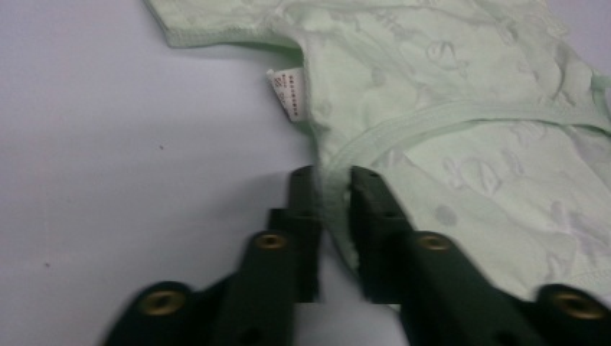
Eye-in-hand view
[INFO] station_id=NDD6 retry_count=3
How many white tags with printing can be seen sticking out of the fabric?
Just one
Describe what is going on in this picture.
A pale green piece of clothing with a faint print lies on a plain whitish surface. The black fingers of a gripper reach in from the bottom, with their tips at the garment's trimmed edge. A small white tag sticks out from the side of the cloth.
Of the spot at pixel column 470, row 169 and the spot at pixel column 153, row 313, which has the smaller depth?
The spot at pixel column 153, row 313
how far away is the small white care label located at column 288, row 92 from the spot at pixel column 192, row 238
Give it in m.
Roughly 0.061 meters
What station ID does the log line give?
NDD6
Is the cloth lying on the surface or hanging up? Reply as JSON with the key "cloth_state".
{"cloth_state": "lying on the surface"}
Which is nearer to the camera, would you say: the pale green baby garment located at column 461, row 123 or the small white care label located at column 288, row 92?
The small white care label
